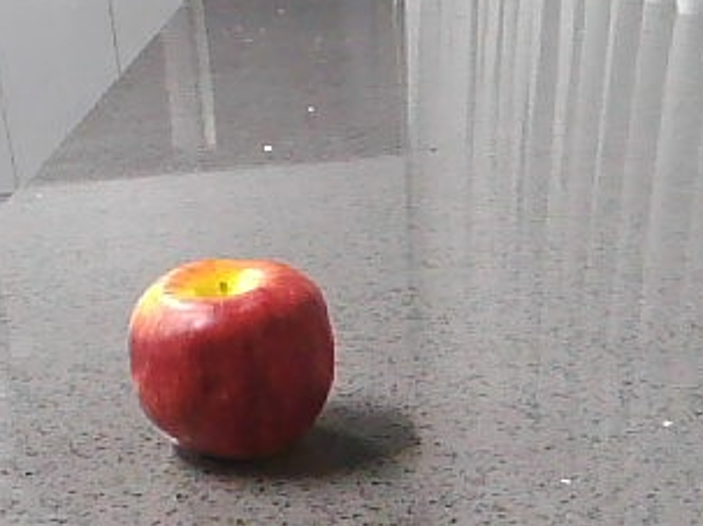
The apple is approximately 69mm in width.
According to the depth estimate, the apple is 372mm from the camera.
